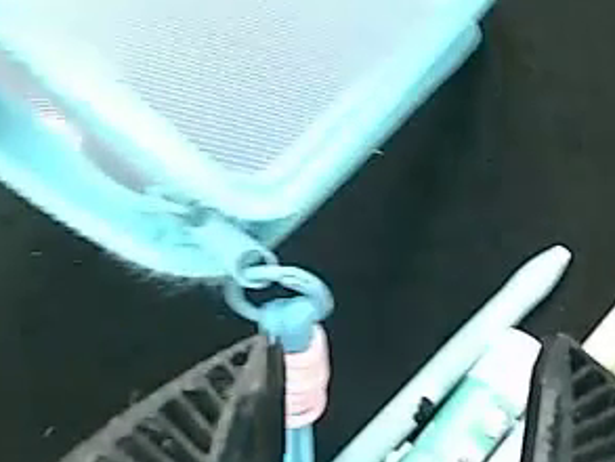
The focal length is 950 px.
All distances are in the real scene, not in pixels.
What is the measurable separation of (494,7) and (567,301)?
0.115 meters

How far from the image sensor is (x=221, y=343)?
308 millimetres

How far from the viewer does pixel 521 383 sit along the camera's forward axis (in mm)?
302

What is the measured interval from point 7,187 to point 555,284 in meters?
0.187

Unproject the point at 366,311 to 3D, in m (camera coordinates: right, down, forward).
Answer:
(0.020, 0.027, 0.315)

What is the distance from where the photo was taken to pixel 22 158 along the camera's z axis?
0.703 ft

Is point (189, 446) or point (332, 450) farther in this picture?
point (332, 450)

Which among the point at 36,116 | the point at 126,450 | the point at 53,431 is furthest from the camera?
the point at 53,431

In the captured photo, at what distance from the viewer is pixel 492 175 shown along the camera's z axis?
0.334 metres

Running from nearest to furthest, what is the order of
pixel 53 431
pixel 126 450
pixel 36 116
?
pixel 126 450 → pixel 36 116 → pixel 53 431

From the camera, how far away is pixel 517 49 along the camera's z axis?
0.349m

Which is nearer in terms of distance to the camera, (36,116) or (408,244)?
(36,116)

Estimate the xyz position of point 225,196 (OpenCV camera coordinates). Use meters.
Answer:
(-0.018, -0.007, 0.205)

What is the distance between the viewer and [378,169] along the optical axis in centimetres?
33.1

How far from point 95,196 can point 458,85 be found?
0.174 metres

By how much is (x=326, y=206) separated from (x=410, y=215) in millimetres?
29

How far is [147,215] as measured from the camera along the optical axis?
0.683 ft

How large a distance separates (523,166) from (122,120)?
176mm

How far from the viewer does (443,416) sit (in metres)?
0.297

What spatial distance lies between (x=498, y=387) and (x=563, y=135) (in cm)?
9.9

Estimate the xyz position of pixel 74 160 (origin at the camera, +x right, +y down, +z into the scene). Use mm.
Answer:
(-52, -16, 213)

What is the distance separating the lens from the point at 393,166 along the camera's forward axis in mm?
332

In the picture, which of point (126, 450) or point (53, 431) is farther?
point (53, 431)
